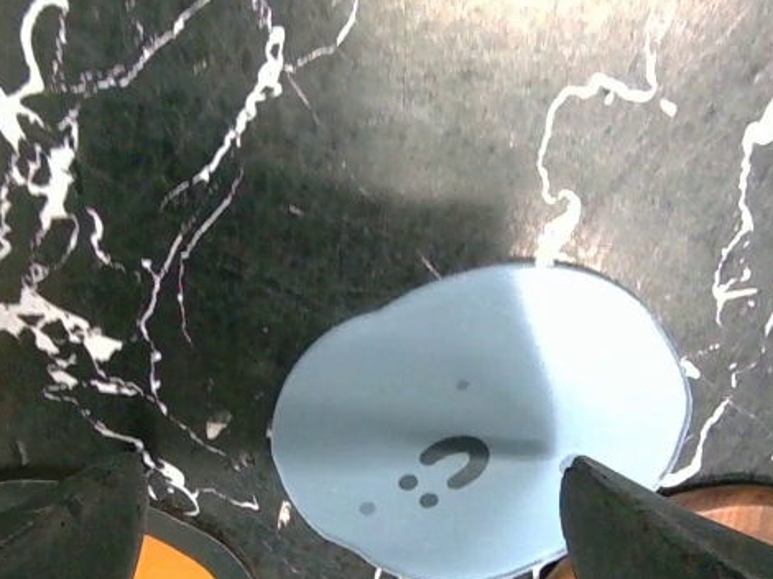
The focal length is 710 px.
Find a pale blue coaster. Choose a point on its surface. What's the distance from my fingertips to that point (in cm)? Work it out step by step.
Where the fingertips would meet: pixel (350, 467), depth ≈ 14.9 cm
Pale blue coaster: pixel (507, 374), depth ≈ 14.6 cm
Forward = object depth - fingertip depth = 14.6 - 14.9 = -0.3 cm
Right of the fingertips ≈ 3.2 cm
Down from the fingertips ≈ -1.9 cm
Total distance = √(forward² + right² + down²) = √((-0.3)² + 3.2² + (-1.9)²) = 3.7 cm
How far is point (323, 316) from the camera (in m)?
0.136
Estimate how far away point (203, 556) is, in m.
0.165
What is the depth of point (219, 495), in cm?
15.6
